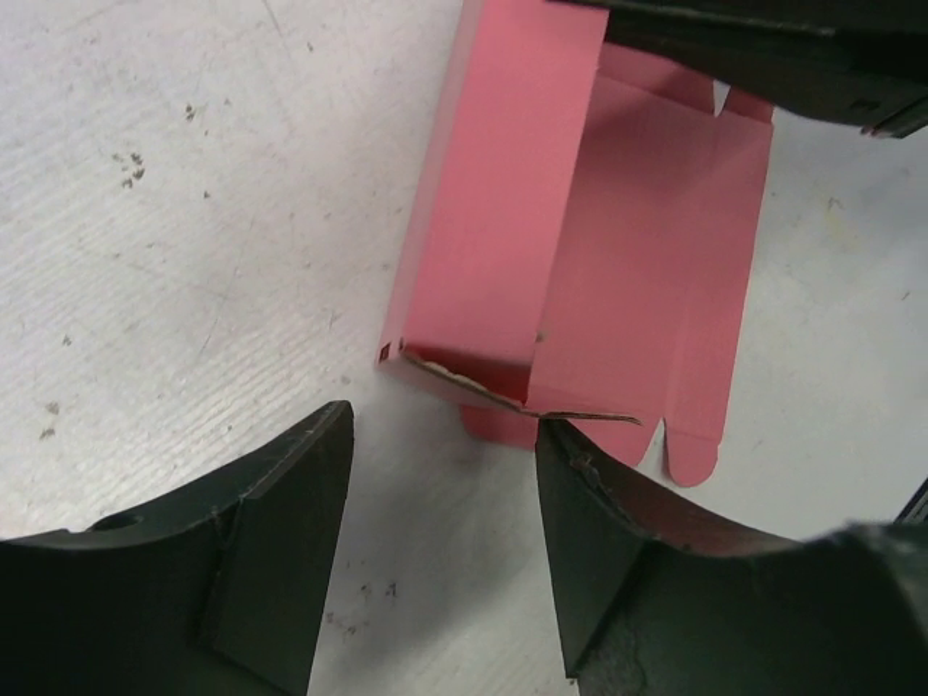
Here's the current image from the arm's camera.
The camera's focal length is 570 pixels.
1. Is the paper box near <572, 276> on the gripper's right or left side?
Right.
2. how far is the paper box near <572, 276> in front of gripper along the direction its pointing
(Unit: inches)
2.4 inches.
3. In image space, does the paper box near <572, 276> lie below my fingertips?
No.
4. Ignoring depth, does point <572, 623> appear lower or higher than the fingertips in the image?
Lower.
